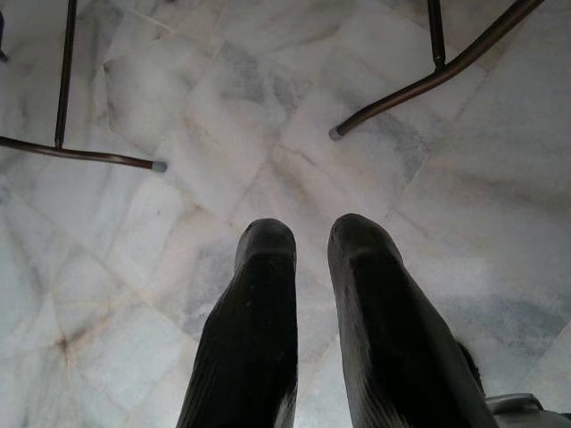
The point at x=234, y=194 closer than the point at x=492, y=386? Return a boolean.
Answer: False
Tell me the distance from the viewpoint to the point at x=127, y=60.
Answer: ~0.937 m
the depth at the point at x=84, y=302?
Answer: ~0.862 m
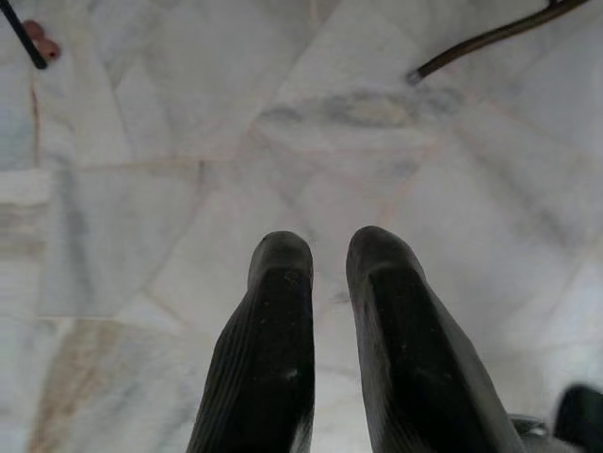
The point at x=299, y=245 closer than the point at x=168, y=317? Return a boolean.
Answer: True
Tell me the distance from the viewpoint to the point at x=469, y=201.
Answer: ~0.654 m
the depth at the point at x=578, y=243?
Answer: ~0.614 m
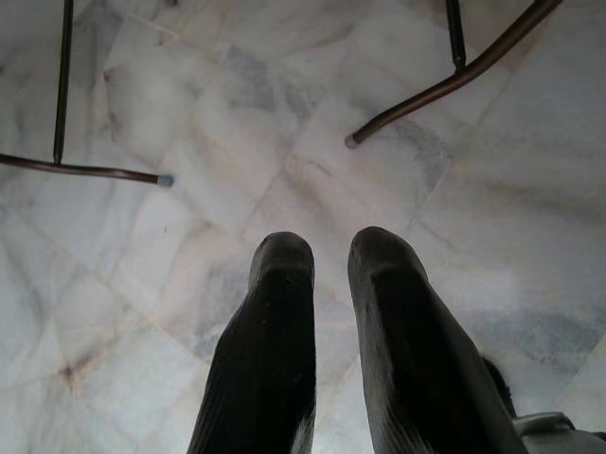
The point at x=101, y=229 closer than the point at x=518, y=322? Return a boolean.
Answer: False
Tell me the distance from the viewpoint to the point at x=6, y=190.
Answer: ~1.018 m
the depth at the point at x=339, y=383?
Answer: ~0.657 m
